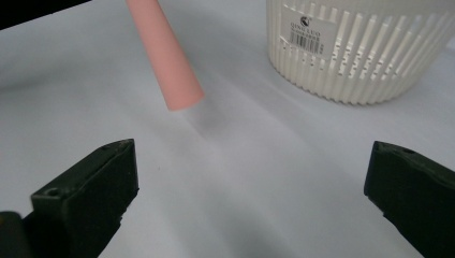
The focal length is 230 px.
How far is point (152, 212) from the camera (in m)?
0.166
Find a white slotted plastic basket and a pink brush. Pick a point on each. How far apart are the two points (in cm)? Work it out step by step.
White slotted plastic basket: at (394, 33), depth ≈ 15.0 cm
Pink brush: at (182, 91), depth ≈ 16.6 cm
Gap across the image ≈ 14.4 cm
Depth gap = 16.6 − 15.0 = 1.6 cm
Total distance = √(gap across the image² + depth gap²) = √(14.4² + 1.6²) = 14.5 cm
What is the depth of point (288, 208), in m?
0.157
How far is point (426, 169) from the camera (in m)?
0.067
